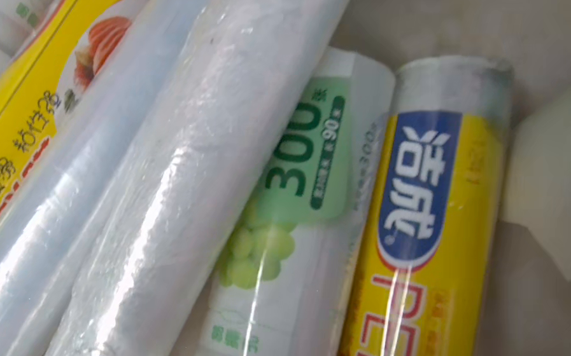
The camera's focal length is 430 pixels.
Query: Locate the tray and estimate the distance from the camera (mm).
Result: Not in the image.
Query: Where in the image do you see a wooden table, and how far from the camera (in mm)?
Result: No wooden table visible.
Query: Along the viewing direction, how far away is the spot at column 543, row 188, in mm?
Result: 179 mm.
